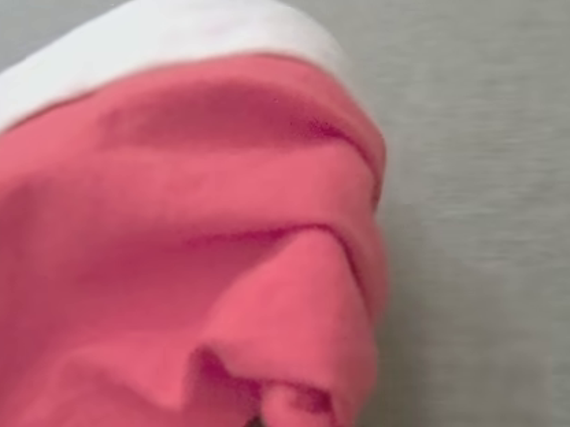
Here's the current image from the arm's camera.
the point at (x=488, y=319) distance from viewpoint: 16 centimetres.
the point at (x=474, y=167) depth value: 19 centimetres.
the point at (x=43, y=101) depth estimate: 17 centimetres.
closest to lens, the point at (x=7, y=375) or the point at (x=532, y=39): The point at (x=7, y=375).
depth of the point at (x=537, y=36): 22 centimetres.
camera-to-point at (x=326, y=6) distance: 25 centimetres.
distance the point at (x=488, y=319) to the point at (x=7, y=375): 11 centimetres.
